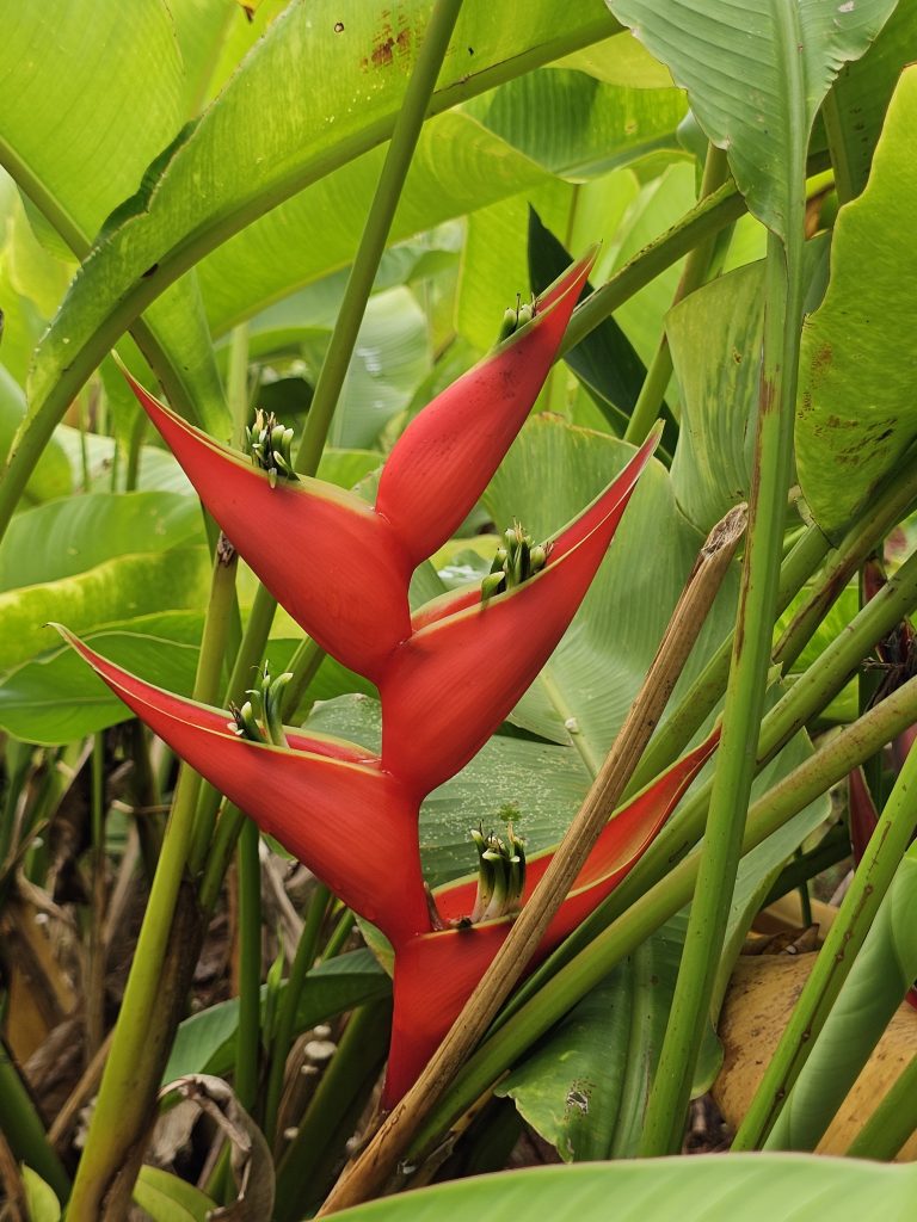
the red heliconia flower near (407, 670) depth (from camera)	62 centimetres
depth reading for the spot at (142, 655)	87 centimetres
the green leaf stem sheath near (736, 704) depth from viewpoint	55 centimetres
the green leaf stem sheath near (736, 704) → the spot at (142, 655) length	40 centimetres
the spot at (525, 630) camera distance	61 centimetres
distance the red heliconia flower near (407, 670) to the brown stem near (553, 876)	9 centimetres
the brown stem near (553, 876) camera range	60 centimetres
